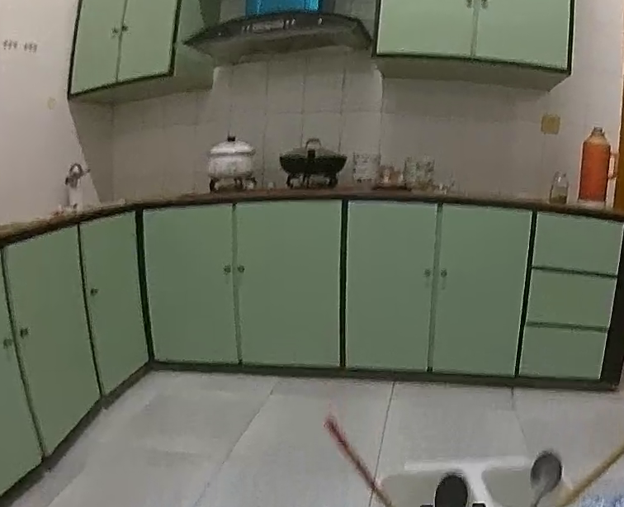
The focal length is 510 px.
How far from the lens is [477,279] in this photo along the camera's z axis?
6.269 feet

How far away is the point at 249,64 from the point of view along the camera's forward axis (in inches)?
100.77

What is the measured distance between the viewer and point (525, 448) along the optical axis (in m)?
1.464

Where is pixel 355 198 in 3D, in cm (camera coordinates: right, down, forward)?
(16.2, -21.5, 198.4)

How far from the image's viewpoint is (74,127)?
2.444m

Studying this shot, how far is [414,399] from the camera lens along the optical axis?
1883 millimetres

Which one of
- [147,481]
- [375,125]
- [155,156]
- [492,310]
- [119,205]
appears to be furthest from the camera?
[155,156]

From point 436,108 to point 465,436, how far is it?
1.561 metres

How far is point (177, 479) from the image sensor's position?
1423 mm

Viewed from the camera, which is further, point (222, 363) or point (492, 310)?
point (222, 363)

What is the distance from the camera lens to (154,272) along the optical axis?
7.356ft

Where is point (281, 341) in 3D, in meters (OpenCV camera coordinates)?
(-0.131, 0.369, 2.156)

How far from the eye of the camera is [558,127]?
223.8 centimetres

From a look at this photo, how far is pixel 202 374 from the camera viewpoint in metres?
2.234

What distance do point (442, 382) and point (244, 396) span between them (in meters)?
0.830

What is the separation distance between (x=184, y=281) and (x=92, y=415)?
0.697m

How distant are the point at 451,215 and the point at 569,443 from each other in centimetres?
96.1

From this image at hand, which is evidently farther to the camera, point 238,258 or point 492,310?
point 238,258

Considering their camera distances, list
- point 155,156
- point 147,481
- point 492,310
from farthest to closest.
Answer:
point 155,156, point 492,310, point 147,481

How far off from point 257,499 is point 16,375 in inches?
34.62

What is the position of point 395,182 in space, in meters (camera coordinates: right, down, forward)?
(0.338, -0.301, 2.109)

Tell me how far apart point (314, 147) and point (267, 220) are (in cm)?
39.5

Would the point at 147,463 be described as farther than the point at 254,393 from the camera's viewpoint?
No
